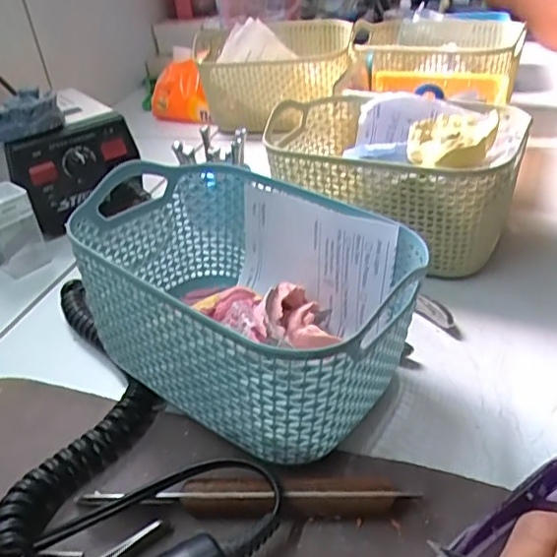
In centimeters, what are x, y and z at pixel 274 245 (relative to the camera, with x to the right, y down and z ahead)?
(-0.3, -2.0, 35.0)

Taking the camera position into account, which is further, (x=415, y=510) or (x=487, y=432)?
(x=487, y=432)

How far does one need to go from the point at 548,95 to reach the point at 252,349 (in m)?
0.580

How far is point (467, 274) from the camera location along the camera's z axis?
1.238ft

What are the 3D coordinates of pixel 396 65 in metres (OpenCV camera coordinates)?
(0.118, -0.213, 0.582)

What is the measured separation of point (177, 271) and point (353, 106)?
194 mm

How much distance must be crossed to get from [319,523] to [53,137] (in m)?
0.350

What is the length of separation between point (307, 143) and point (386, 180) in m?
0.125

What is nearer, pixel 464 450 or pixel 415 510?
pixel 415 510

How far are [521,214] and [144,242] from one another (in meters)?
0.283

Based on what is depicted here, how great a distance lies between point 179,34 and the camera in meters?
0.808

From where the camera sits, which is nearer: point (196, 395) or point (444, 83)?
point (196, 395)

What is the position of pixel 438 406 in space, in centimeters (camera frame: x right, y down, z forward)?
(8.2, 6.6, 30.0)

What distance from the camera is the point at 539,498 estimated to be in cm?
23.7

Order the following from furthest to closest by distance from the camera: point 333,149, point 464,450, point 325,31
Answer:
point 325,31, point 333,149, point 464,450

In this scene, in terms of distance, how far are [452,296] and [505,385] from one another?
74 millimetres

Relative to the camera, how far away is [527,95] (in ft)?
2.119

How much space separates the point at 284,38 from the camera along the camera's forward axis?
64.9 centimetres

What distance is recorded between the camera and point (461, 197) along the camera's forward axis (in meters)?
0.339

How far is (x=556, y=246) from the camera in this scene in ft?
1.348

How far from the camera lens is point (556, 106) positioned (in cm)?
63.3

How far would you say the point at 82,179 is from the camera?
1.521 ft

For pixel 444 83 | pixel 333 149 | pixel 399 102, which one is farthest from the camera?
pixel 444 83
